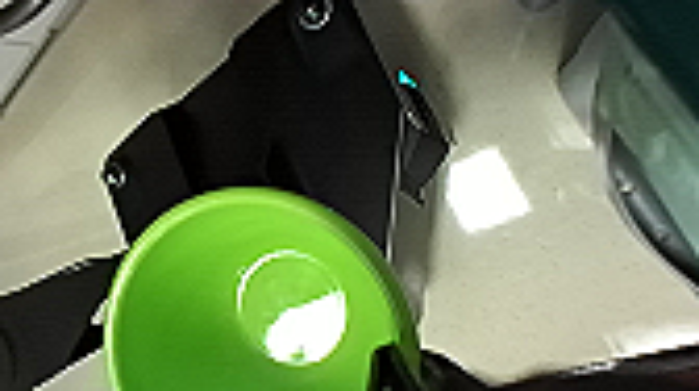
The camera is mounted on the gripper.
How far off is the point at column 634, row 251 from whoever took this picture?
706 millimeters, roughly.
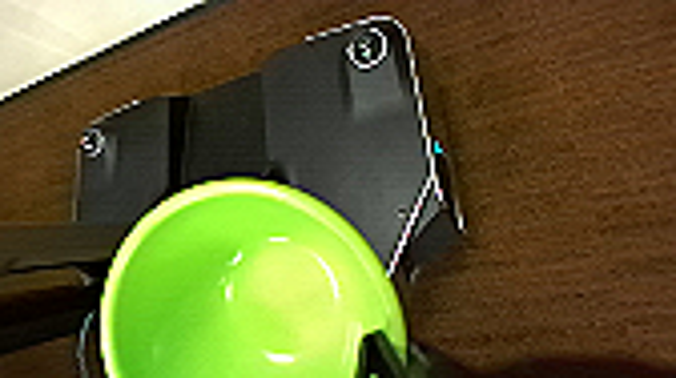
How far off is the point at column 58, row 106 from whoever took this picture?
1095 millimeters, roughly.
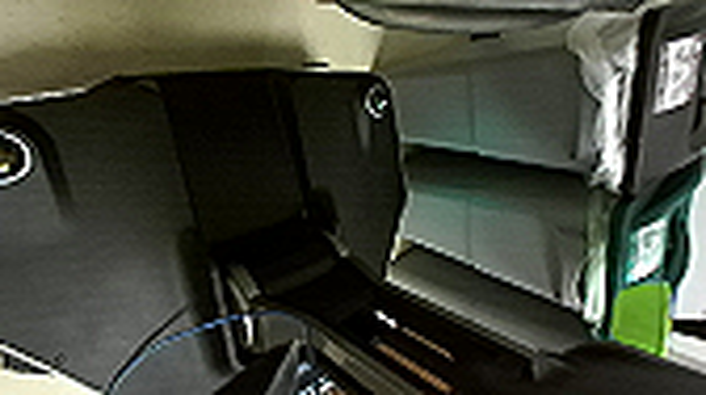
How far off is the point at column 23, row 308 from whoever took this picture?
423 millimeters, roughly.
